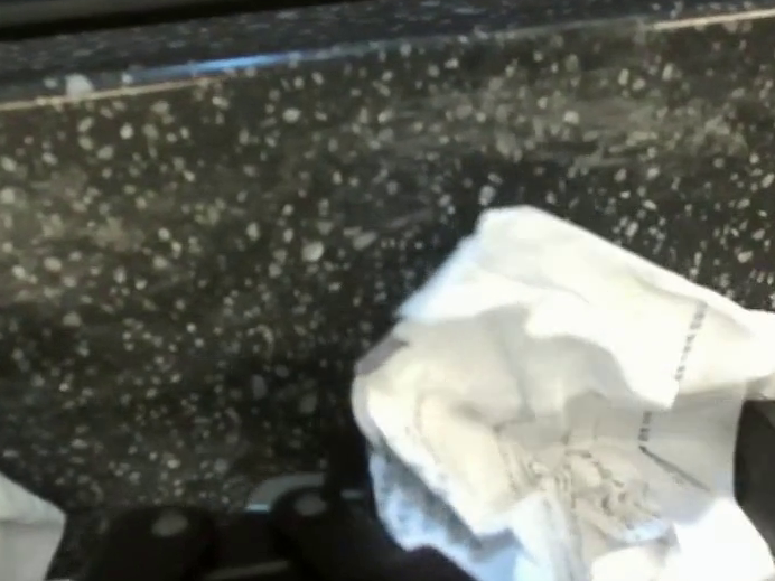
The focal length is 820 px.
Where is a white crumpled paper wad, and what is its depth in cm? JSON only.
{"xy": [577, 399], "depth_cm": 14.3}
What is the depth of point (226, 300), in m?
0.142
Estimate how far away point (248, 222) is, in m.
0.136
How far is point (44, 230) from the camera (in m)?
0.131
